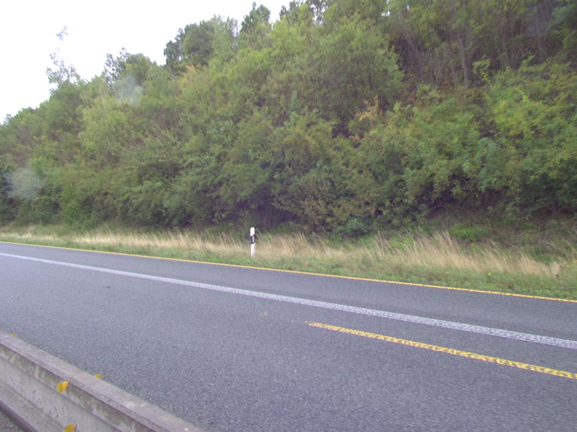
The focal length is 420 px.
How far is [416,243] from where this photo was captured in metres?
12.4

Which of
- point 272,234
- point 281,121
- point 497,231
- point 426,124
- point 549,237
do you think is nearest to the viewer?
point 549,237

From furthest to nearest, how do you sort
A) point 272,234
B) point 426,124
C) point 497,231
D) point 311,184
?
point 272,234 → point 311,184 → point 426,124 → point 497,231

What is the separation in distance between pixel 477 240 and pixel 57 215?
92.1 ft

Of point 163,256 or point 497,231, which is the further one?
point 163,256

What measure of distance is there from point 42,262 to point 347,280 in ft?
33.4

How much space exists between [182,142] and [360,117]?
1049 centimetres

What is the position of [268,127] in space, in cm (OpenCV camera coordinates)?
(-80, -339, 1668)

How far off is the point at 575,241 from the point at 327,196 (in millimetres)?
6890

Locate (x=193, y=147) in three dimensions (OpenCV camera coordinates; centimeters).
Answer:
(-437, -308, 1941)

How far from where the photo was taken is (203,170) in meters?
17.7

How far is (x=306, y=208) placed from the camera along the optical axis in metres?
16.5

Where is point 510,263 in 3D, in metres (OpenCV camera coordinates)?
(4.81, 1.00, 9.45)

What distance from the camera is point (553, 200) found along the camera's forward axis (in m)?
10.8

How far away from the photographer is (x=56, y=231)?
1064 inches

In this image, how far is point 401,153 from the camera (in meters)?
13.5

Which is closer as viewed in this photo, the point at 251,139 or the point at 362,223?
the point at 362,223

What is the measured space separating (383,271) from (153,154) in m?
15.1

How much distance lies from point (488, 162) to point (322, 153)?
16.9 ft

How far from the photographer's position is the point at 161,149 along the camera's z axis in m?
22.0

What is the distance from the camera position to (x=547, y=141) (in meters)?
10.5

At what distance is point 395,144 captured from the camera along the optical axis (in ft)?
43.4
